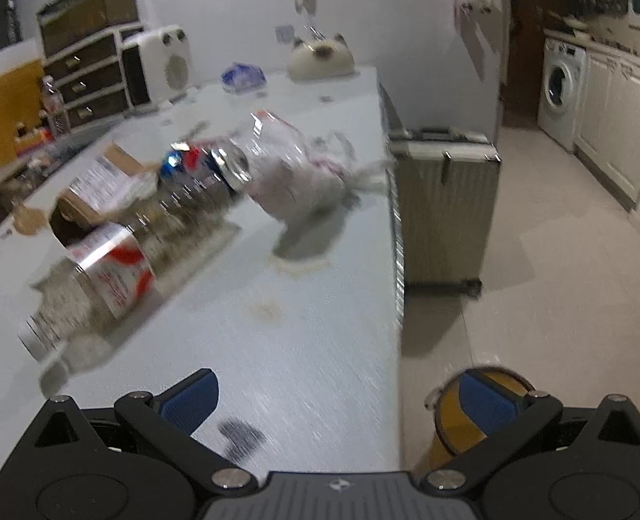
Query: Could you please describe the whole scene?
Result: A gripper with blue pads is positioned over a white table holding clear plastic bottles, a can, a brown carton and a tied plastic bag. Beside the table are a suitcase and a bin on a pale tiled floor. In the background there are white cabinets and a front-loading washing machine.
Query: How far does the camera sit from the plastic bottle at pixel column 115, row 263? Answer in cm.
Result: 24.0 centimetres
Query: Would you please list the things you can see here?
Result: I can see bottles, a can, a carton, a plastic bag, a table, a suitcase, a bin, a small set of drawers, cabinets and a washing machine.
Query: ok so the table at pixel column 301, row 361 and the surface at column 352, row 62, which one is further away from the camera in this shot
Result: the surface at column 352, row 62
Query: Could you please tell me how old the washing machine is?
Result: Sorry, the photo can't show its age.
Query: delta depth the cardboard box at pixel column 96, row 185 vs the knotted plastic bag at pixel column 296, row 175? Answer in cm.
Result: 6.0 centimetres
